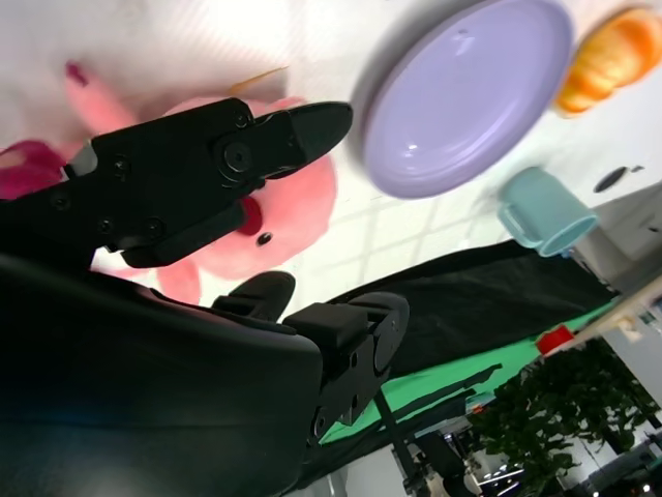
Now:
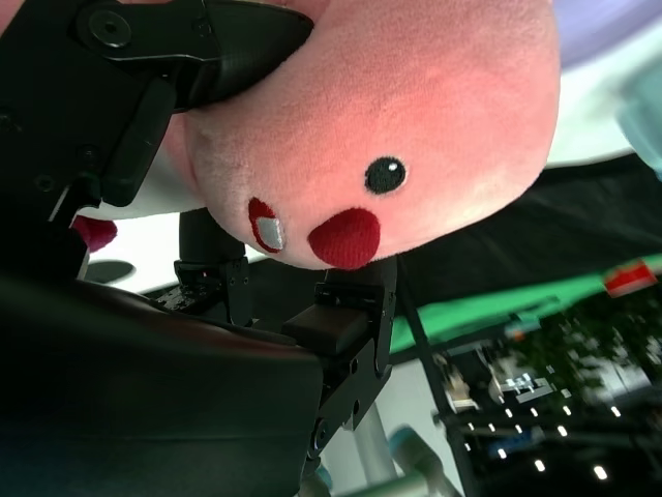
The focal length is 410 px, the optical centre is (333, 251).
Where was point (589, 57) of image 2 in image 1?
[466, 178]
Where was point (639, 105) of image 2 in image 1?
[511, 205]
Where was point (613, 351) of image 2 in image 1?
[577, 426]
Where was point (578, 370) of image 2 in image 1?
[549, 450]
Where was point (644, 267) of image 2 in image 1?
[566, 330]
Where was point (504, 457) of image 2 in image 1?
out of view
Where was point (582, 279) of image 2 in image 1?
[519, 345]
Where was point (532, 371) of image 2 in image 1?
[505, 456]
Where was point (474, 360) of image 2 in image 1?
[445, 449]
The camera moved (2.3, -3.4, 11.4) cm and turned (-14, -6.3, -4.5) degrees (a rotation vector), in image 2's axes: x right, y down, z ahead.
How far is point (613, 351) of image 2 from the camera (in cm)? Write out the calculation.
In image 1: (577, 426)
Lens distortion: small
Corrected for the turn = (577, 426) rotated by (14, 6.3, 4.5) degrees = (609, 344)
Shift in y = 344 - 351 = -7 px, too small to triangulate
Estimated depth: about 425.1 cm
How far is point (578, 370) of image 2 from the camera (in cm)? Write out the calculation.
In image 1: (549, 450)
Lens distortion: small
Corrected for the turn = (549, 450) rotated by (14, 6.3, 4.5) degrees = (575, 362)
Shift in y = 362 - 370 = -8 px, too small to triangulate
Estimated depth: about 426.4 cm
